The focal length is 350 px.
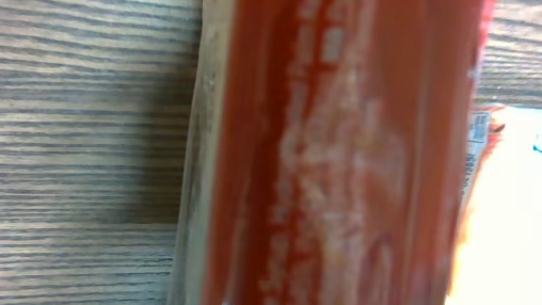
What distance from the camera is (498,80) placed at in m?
0.140

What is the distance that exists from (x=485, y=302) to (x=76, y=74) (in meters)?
0.161

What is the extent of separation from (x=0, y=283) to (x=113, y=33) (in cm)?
9.5

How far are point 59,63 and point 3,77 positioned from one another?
0.058 feet

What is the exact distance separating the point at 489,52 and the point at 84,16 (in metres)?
0.148

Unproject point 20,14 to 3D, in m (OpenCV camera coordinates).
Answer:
(-0.079, -0.044, 0.108)

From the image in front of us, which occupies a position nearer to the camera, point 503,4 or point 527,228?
point 527,228

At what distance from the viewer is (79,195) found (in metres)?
0.117

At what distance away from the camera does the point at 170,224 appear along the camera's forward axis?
12.3cm

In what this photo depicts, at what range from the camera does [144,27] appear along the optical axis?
11.5cm

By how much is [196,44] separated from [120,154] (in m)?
0.046

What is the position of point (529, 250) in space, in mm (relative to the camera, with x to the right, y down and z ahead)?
(88, 33, 118)

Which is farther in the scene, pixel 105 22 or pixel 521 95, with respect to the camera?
pixel 521 95

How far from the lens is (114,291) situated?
12.2 cm

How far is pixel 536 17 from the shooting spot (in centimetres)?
14.0

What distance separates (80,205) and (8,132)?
33 millimetres

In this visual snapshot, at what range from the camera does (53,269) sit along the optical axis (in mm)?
118

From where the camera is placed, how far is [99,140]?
116mm

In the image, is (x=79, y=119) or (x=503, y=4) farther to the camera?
(x=503, y=4)

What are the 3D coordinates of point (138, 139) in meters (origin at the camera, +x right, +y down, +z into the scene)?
(-0.046, -0.005, 0.118)

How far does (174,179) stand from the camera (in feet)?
0.400
